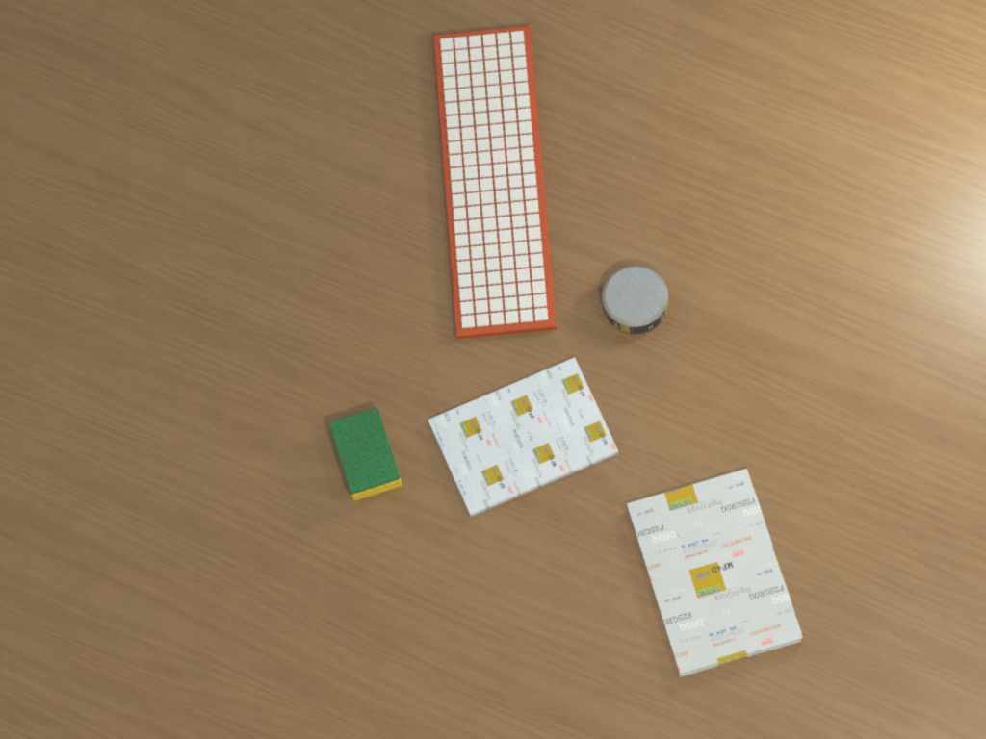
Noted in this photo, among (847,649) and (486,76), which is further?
(486,76)

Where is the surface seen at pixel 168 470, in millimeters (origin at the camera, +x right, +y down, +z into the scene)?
(-416, 129, 4286)

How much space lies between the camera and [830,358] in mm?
4270

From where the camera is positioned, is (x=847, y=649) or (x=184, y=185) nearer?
(x=847, y=649)

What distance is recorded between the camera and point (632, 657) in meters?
4.15

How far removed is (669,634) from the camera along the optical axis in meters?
4.14

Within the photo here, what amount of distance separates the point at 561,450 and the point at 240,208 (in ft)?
1.81

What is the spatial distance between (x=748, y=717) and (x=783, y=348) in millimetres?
488

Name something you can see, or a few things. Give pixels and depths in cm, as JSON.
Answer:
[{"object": "can", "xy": [635, 299], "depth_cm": 428.1}]

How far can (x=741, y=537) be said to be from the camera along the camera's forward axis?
4.18 meters

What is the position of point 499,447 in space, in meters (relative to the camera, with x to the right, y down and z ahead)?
(0.008, 0.100, 4.252)

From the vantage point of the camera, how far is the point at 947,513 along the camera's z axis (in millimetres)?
4185

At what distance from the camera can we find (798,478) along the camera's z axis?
421.6 cm

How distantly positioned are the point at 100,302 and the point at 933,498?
3.648 ft

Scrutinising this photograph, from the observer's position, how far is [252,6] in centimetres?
451.1

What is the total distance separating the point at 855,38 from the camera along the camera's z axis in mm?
4424

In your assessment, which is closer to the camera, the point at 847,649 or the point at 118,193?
the point at 847,649

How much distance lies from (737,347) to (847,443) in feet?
0.63
